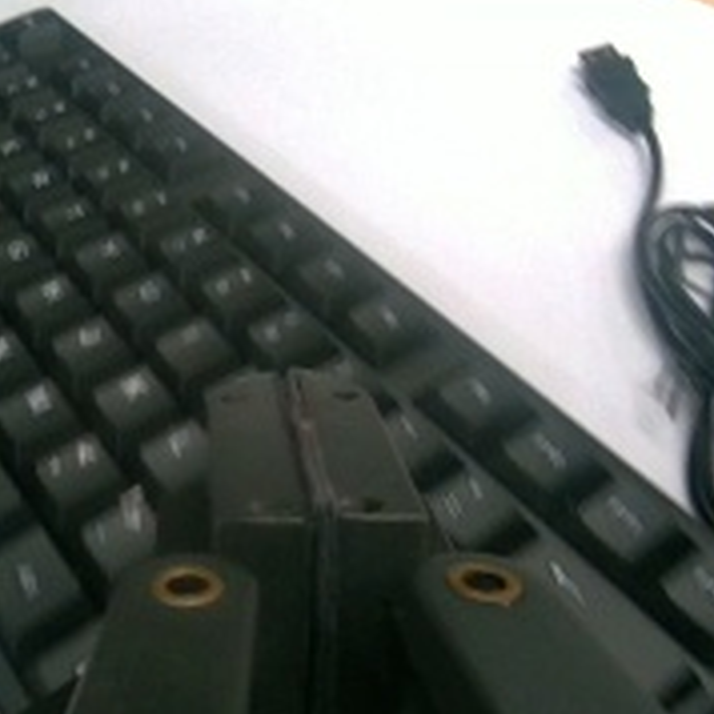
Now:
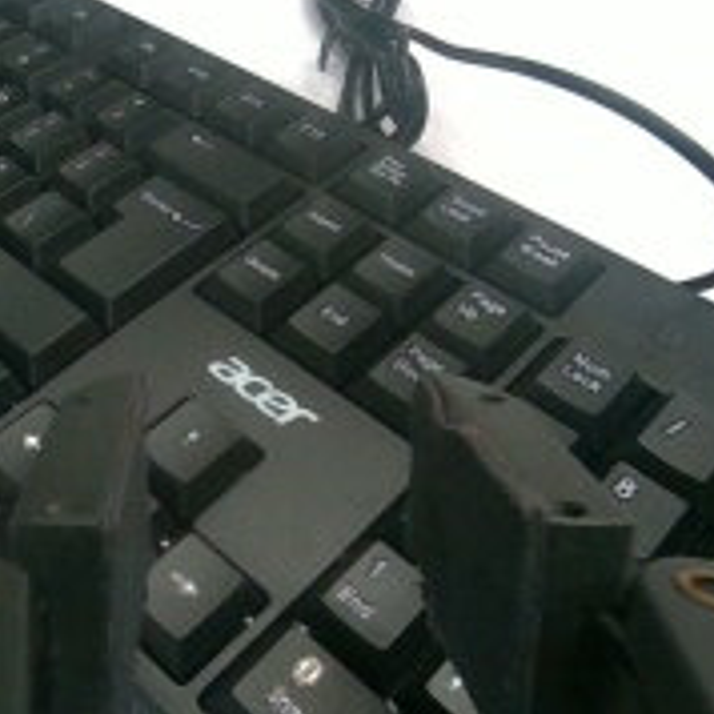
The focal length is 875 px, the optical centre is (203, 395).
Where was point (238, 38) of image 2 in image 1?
[547, 325]
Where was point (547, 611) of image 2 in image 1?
on the gripper
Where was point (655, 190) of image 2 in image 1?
out of view
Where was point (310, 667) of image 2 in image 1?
out of view
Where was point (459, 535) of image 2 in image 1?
on the gripper
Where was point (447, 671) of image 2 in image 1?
out of view
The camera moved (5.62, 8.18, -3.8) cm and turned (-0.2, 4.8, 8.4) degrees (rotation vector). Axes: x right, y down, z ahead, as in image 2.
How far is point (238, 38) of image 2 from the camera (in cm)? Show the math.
In image 1: (547, 325)
Lens distortion: small
With the camera's turn undone = (547, 325) rotated by (0.2, -4.8, -8.4) degrees = (452, 281)
Shift in y = 281 - 38 = 243 px
Pixels from centre = 281 - 395 = -114 px
Depth = (focal length · move down - pixels from centre · move ahead) / shift = (875 · 8.18 - (-114) · (-3.8)) / 243 = (7157.5 - 433.2) / 243 = 6724.3 / 243 = 27.7 cm
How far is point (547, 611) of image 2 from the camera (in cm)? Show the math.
In image 1: it moves with the camera, so can't triangulate
Depth ≈ 7.2 cm
